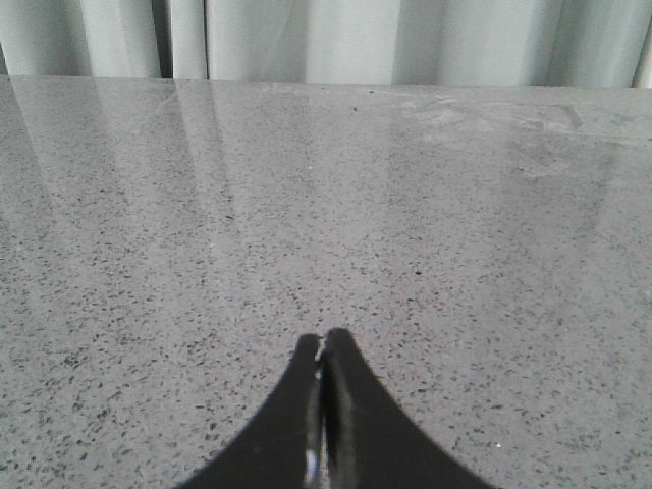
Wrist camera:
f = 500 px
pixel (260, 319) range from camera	236 mm.
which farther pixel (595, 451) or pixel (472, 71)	Pixel (472, 71).
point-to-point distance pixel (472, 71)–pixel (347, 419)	622 mm.
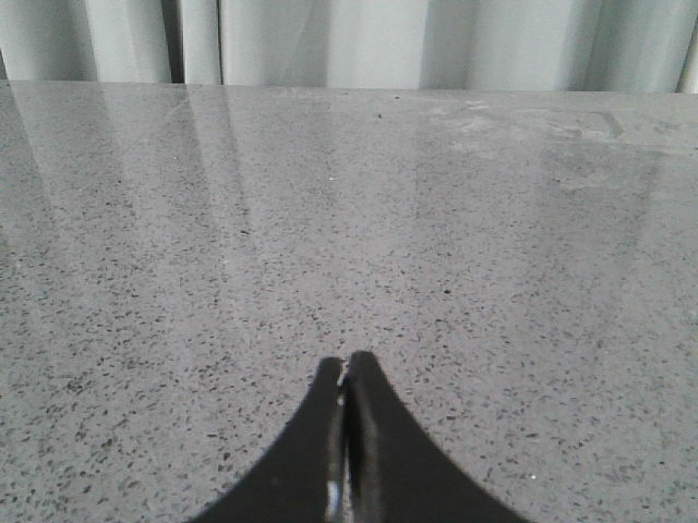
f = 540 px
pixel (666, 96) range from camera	611 mm.
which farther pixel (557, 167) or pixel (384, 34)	Pixel (384, 34).
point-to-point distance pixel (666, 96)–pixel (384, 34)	326 mm.
